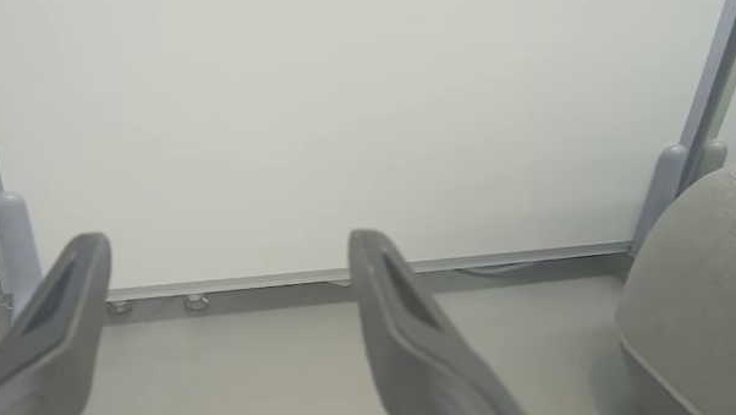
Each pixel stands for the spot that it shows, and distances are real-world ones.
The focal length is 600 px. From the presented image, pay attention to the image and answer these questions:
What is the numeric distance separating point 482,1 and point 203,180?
0.415m

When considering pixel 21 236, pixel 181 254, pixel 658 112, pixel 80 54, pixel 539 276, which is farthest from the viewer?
pixel 539 276

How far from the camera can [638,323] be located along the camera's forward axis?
0.744 metres

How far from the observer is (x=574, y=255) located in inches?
41.47

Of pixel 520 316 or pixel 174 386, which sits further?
pixel 520 316

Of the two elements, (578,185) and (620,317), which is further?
(578,185)

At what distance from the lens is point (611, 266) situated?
3.729 ft

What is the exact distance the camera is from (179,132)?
72.2cm

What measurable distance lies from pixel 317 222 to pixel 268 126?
167 millimetres

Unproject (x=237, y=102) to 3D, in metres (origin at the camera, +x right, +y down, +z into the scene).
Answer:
(-0.160, -0.131, 0.730)

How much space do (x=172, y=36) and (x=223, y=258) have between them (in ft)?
1.061

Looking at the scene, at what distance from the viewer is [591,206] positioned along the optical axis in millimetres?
1007

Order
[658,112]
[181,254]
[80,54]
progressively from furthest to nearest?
[658,112], [181,254], [80,54]

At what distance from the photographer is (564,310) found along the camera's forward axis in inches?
39.91

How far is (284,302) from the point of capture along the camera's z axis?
0.947 m

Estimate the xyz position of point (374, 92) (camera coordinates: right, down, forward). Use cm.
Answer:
(0.7, -14.8, 78.7)

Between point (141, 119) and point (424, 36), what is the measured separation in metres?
0.367

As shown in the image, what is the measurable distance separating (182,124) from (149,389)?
35.5 centimetres

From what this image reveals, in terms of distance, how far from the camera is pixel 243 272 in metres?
0.859

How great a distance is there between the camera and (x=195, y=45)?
0.677 metres

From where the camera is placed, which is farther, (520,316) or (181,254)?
(520,316)

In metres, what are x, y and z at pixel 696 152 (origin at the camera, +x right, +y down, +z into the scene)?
(0.496, -0.085, 1.025)

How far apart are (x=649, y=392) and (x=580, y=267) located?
406 millimetres
